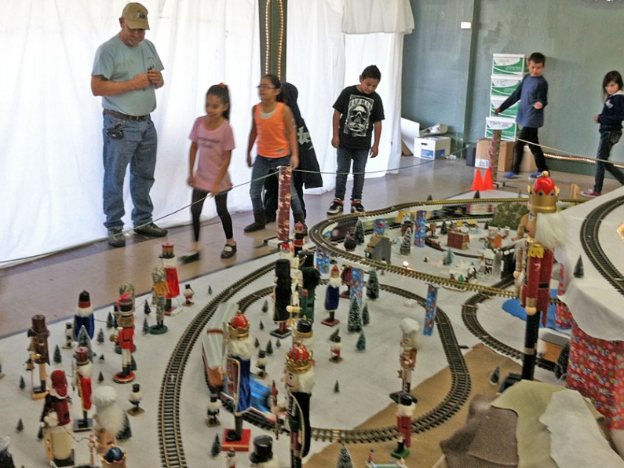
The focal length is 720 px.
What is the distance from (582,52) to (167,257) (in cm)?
962

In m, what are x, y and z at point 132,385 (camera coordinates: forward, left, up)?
(4.70, 1.16, -0.98)

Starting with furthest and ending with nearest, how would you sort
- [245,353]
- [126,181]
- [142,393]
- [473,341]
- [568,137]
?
1. [568,137]
2. [126,181]
3. [473,341]
4. [142,393]
5. [245,353]

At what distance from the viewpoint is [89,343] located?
5.03m

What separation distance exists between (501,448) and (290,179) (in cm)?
370

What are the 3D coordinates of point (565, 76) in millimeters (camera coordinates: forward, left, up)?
(12920, -4539, 2817)

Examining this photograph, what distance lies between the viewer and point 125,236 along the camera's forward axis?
8.43 meters

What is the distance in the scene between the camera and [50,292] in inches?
264

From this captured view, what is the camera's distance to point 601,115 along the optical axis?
10874 mm

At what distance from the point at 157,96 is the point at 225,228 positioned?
206 cm

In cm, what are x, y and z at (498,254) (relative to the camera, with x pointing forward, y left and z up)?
(648, -168, -18)

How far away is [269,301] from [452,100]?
30.4ft

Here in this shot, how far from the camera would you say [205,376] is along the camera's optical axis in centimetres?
501

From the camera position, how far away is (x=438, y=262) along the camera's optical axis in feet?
23.8

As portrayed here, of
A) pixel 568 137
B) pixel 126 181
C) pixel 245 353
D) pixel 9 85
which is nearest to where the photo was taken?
pixel 245 353

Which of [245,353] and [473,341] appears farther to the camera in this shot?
[473,341]

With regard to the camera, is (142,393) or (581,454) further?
(142,393)

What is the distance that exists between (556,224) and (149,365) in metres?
2.91

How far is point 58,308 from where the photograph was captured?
20.6 feet

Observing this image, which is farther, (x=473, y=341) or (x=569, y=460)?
(x=473, y=341)

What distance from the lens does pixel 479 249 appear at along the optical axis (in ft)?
25.6

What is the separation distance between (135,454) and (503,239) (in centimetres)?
514

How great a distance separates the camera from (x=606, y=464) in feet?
10.7
